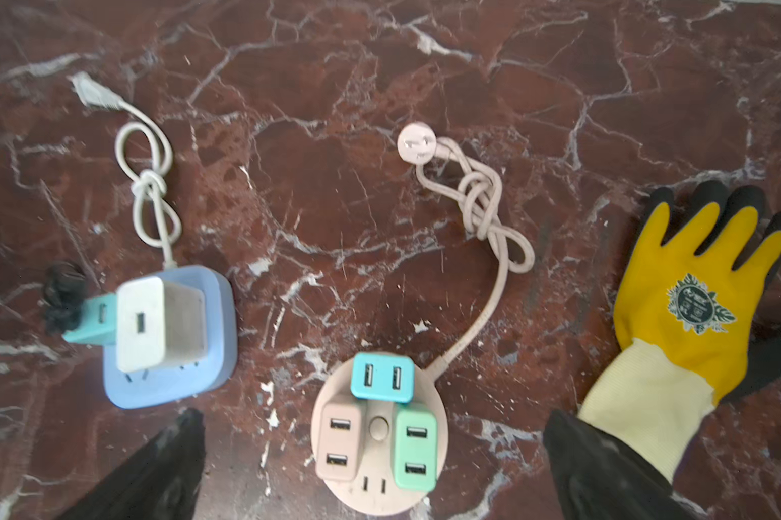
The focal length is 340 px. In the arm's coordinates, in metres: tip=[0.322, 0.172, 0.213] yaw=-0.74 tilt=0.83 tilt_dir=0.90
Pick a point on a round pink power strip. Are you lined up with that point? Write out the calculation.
Round pink power strip: pixel (374, 494)
Where the gripper would land if lowered vertically: (388, 393)
Error right in the picture ≈ -0.012 m
Error up in the picture ≈ -0.064 m
Picture right, in the arm's axes = (cos(yaw), sin(yaw)) = (cos(-0.74), sin(-0.74)) = (0.738, -0.674)
Picture up, in the arm's axes = (-sin(yaw), cos(yaw)) = (0.674, 0.738)
Move = error right × picture right + error up × picture up = -0.012 × (0.738, -0.674) + (-0.064) × (0.674, 0.738) = (-0.052, -0.039) m
Goal = tip + move = (0.322, 0.172) + (-0.052, -0.039) = (0.270, 0.133) m
Length of the move = √((-0.052)² + (-0.039)²) = 0.065 m
Lined up (within 0.02 m)? 0.065 ≥ 0.02, so no
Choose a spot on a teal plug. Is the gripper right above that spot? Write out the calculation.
Teal plug: pixel (381, 376)
Where the gripper would land if lowered vertically: (388, 393)
Error right in the picture ≈ -0.005 m
Error up in the picture ≈ 0.009 m
Picture right, in the arm's axes = (cos(yaw), sin(yaw)) = (cos(-0.74), sin(-0.74)) = (0.738, -0.674)
Picture up, in the arm's axes = (-sin(yaw), cos(yaw)) = (0.674, 0.738)
Move = error right × picture right + error up × picture up = -0.005 × (0.738, -0.674) + 0.009 × (0.674, 0.738) = (0.002, 0.010) m
Goal = tip + move = (0.322, 0.172) + (0.002, 0.010) = (0.324, 0.182) m
Length of the move = √(0.002² + 0.010²) = 0.010 m
Lined up (within 0.02 m)? 0.010 < 0.02, so yes
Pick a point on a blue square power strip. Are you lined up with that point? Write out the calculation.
Blue square power strip: pixel (218, 324)
Where the gripper would land if lowered vertically: (388, 393)
Error right in the picture ≈ -0.141 m
Error up in the picture ≈ 0.043 m
Picture right, in the arm's axes = (cos(yaw), sin(yaw)) = (cos(-0.74), sin(-0.74)) = (0.738, -0.674)
Picture up, in the arm's axes = (-sin(yaw), cos(yaw)) = (0.674, 0.738)
Move = error right × picture right + error up × picture up = -0.141 × (0.738, -0.674) + 0.043 × (0.674, 0.738) = (-0.075, 0.127) m
Goal = tip + move = (0.322, 0.172) + (-0.075, 0.127) = (0.247, 0.299) m
Length of the move = √((-0.075)² + 0.127²) = 0.147 m
Lined up (within 0.02 m)? 0.147 ≥ 0.02, so no
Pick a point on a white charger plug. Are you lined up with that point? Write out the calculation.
White charger plug: pixel (145, 324)
Where the gripper would land if lowered vertically: (388, 393)
Error right in the picture ≈ -0.161 m
Error up in the picture ≈ 0.037 m
Picture right, in the arm's axes = (cos(yaw), sin(yaw)) = (cos(-0.74), sin(-0.74)) = (0.738, -0.674)
Picture up, in the arm's axes = (-sin(yaw), cos(yaw)) = (0.674, 0.738)
Move = error right × picture right + error up × picture up = -0.161 × (0.738, -0.674) + 0.037 × (0.674, 0.738) = (-0.094, 0.136) m
Goal = tip + move = (0.322, 0.172) + (-0.094, 0.136) = (0.228, 0.308) m
Length of the move = √((-0.094)² + 0.136²) = 0.165 m
Lined up (within 0.02 m)? 0.165 ≥ 0.02, so no
